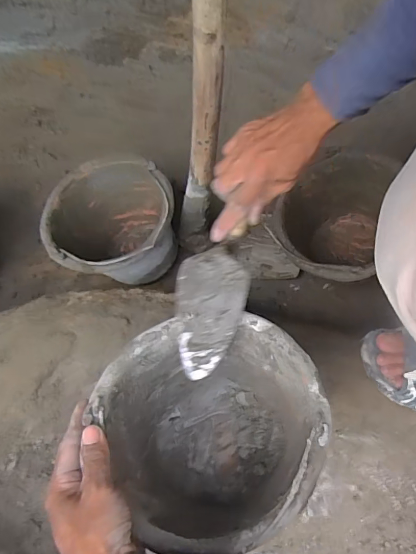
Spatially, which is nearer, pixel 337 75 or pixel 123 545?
pixel 123 545

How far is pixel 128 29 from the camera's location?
1.139 m

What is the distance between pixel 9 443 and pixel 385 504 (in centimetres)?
59.0

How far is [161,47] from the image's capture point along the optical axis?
1.125 meters

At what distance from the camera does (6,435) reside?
2.045 feet

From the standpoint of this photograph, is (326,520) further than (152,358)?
Yes

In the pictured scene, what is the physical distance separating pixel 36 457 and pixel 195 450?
25.2cm

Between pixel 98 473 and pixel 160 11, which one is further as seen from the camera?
pixel 160 11

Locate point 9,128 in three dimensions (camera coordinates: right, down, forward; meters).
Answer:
(-0.483, -0.360, 1.190)

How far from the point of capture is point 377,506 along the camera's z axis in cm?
58.1

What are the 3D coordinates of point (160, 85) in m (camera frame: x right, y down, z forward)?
(-0.100, -0.467, 1.115)

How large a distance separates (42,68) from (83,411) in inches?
43.18

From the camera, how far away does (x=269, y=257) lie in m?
0.866

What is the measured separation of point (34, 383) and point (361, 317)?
52.6 centimetres

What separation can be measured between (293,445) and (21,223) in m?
0.897

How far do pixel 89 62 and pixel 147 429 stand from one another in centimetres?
102.5

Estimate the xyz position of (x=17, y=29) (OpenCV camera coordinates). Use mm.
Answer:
(-458, -609, 1211)

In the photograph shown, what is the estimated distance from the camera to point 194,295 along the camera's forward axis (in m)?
0.473

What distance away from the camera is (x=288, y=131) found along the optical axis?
475 mm

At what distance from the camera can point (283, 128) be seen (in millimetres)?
479

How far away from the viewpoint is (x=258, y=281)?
85.6cm

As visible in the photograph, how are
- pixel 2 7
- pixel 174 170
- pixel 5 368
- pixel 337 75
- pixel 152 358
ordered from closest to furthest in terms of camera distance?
pixel 337 75 < pixel 152 358 < pixel 5 368 < pixel 174 170 < pixel 2 7

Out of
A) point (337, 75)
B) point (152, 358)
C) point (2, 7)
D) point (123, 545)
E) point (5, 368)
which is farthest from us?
point (2, 7)
